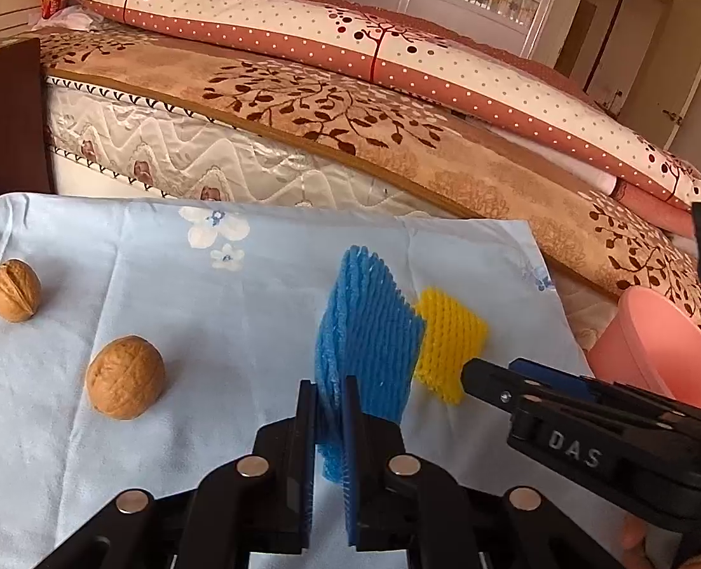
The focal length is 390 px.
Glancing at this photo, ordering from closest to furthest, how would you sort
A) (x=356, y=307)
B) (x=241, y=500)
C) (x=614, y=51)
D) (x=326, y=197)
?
(x=241, y=500), (x=356, y=307), (x=326, y=197), (x=614, y=51)

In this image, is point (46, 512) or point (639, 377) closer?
point (46, 512)

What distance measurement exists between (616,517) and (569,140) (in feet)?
1.982

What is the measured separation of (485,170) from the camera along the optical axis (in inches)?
19.55

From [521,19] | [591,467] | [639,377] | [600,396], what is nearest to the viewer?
[591,467]

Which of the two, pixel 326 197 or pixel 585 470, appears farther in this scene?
pixel 326 197

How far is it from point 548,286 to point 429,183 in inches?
7.49

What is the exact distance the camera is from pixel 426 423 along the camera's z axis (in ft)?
0.658

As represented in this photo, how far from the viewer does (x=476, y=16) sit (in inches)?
78.72

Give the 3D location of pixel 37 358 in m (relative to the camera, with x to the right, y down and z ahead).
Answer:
(-0.161, 0.038, 0.152)

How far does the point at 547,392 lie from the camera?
0.135m

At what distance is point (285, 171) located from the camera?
521 millimetres

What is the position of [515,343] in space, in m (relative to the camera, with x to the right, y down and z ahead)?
(0.121, 0.042, 0.265)

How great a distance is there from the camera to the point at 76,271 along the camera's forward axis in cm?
19.9

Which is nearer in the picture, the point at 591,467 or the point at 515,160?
the point at 591,467

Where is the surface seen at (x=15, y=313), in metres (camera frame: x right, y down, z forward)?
(-0.177, 0.015, 0.151)

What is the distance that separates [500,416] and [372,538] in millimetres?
172

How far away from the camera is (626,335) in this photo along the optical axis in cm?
27.8

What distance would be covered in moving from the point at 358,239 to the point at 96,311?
18.8cm

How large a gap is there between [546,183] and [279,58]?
0.538 metres

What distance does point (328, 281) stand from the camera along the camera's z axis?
261mm

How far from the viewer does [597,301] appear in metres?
0.474

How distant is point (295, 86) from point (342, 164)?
17.3cm
